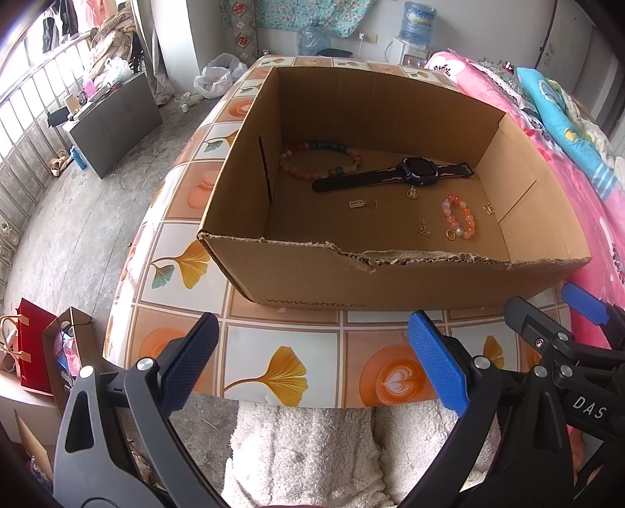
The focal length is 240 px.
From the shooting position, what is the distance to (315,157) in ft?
0.919

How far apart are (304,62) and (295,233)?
0.529m

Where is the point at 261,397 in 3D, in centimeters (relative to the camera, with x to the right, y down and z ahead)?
(-4.2, 11.7, 16.0)

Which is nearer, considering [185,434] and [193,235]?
[193,235]

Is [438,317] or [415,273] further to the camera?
[438,317]

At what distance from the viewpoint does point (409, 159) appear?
268mm

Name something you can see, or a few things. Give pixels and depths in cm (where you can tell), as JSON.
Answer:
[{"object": "large multicolour bead bracelet", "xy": [318, 160]}, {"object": "table", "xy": [273, 351], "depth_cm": 17.8}, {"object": "open cardboard box", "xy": [312, 281], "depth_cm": 13.2}, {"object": "dark smartwatch", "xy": [395, 175], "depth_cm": 26.3}, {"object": "small orange bead bracelet", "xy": [459, 217]}, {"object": "white fleece garment", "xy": [305, 449], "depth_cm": 15.7}]

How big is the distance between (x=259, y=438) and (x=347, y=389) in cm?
10.0

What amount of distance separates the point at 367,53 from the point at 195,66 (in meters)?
1.359

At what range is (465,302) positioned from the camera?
17.2 centimetres

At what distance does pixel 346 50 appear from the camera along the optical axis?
1.451m

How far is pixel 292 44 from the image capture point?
1.426 meters

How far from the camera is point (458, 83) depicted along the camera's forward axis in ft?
1.692

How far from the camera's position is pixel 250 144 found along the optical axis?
6.11 inches

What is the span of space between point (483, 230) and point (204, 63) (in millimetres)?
1869

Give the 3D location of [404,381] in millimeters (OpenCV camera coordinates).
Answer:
(75, 109, 166)

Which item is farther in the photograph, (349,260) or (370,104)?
(370,104)

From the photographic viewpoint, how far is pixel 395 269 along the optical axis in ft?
0.357
